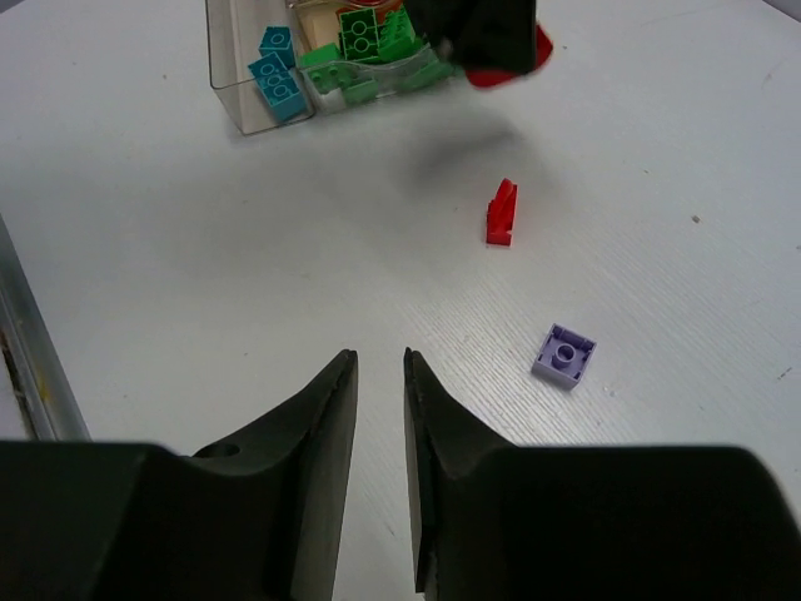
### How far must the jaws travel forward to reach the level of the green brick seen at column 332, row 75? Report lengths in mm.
339

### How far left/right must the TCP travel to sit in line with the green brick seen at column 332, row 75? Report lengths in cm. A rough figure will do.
6 left

